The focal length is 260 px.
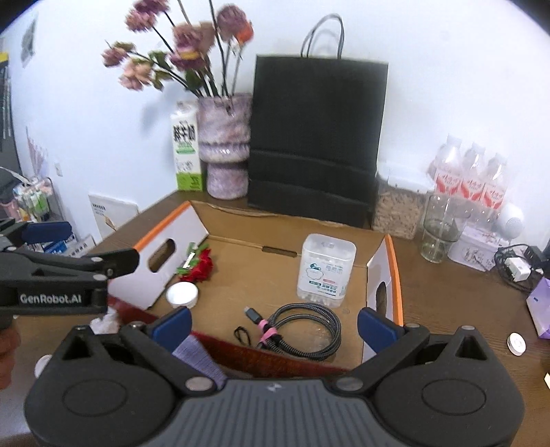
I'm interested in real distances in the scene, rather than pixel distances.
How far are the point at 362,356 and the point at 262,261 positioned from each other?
0.21m

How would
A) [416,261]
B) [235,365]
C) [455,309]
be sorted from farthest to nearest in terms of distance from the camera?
[416,261]
[455,309]
[235,365]

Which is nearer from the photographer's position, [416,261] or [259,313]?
[259,313]

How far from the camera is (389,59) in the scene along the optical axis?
1.242 feet

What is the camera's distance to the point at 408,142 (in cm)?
46.7

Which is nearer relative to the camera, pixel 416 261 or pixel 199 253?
pixel 199 253

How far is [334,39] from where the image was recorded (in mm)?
397

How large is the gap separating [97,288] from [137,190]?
91.6 centimetres

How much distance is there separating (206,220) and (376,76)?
1.272 ft

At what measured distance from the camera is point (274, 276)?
383 millimetres

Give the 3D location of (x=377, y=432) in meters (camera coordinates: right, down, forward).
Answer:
(0.020, 0.037, 0.038)

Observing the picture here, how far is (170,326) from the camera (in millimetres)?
105

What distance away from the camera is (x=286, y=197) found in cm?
52.7

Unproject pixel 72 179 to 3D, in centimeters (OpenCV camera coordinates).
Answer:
(-113.1, -38.3, 105.4)

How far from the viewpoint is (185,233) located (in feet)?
1.32

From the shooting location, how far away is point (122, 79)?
14.46 inches

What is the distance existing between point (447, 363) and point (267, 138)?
1.629ft

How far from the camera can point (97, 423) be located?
0.110 feet

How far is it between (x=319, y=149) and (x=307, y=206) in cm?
12.2

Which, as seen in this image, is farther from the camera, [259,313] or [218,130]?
[218,130]

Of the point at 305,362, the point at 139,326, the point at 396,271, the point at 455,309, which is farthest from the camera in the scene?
the point at 455,309

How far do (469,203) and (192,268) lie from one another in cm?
54.4

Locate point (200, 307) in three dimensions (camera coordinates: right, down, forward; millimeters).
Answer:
(-101, 79, 328)
